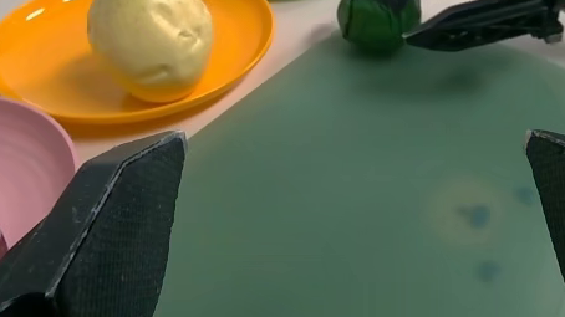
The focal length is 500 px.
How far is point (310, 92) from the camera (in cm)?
31.7
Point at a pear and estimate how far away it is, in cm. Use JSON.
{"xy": [149, 21], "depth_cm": 26.9}
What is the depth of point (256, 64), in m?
0.345
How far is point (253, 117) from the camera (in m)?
0.298
